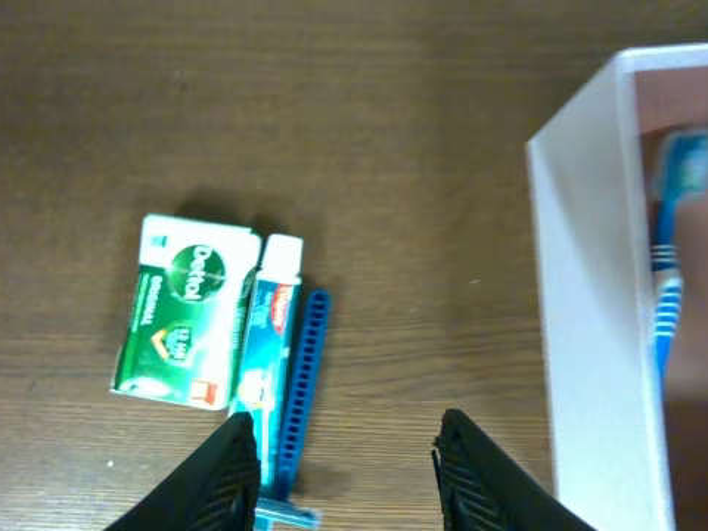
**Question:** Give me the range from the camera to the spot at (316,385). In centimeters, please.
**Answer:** Estimated at 25.0 centimeters.

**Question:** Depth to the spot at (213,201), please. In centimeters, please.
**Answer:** It's roughly 26.1 centimeters from the lens.

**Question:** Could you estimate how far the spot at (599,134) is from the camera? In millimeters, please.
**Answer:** I'd estimate 190 millimeters.

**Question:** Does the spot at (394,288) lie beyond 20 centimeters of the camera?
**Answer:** yes

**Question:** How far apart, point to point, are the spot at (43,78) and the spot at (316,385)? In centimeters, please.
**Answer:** About 23.3 centimeters, straight-line.

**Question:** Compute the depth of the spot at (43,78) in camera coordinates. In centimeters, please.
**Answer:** It's 27.1 centimeters away.

